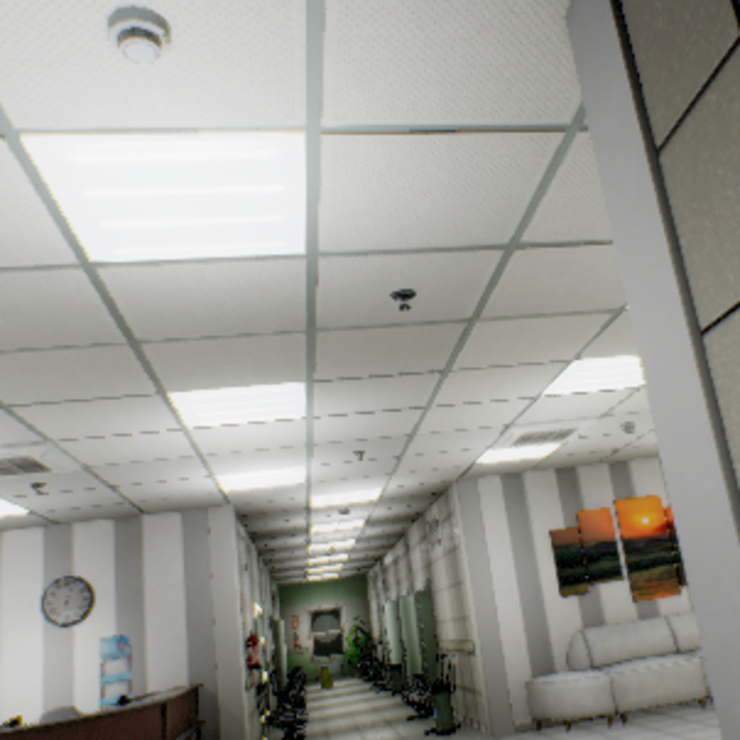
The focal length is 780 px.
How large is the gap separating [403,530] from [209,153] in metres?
13.5

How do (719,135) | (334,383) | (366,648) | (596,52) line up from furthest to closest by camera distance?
(366,648) → (334,383) → (596,52) → (719,135)

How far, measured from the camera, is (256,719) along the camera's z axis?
1160 centimetres

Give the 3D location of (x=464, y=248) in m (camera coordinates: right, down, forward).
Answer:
(0.49, -0.61, 3.95)

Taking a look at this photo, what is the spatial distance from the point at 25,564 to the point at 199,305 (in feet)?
23.3

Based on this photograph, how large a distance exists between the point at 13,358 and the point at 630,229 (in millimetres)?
3812

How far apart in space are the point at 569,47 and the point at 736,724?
208 cm

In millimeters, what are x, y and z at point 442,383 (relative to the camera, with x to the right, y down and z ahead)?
(600, 113, 6191)

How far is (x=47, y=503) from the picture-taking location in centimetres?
881

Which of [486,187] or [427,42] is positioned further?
[486,187]

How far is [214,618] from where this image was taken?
32.4 ft

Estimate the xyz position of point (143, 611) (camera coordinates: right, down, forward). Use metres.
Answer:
(-2.69, 2.95, 9.90)

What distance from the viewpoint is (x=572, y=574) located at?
10283 millimetres

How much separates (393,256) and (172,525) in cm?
727

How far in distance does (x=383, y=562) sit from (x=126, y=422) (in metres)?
16.0

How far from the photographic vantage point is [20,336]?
4.45 m

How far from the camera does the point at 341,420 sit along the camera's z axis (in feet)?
22.6

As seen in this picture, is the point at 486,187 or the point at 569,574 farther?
the point at 569,574

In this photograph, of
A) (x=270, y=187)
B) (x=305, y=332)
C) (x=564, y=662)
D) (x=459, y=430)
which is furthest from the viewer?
(x=564, y=662)

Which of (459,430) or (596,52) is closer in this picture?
(596,52)

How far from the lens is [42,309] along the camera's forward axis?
13.6 feet

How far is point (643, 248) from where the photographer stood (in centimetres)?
200

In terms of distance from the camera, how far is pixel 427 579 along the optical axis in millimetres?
13755
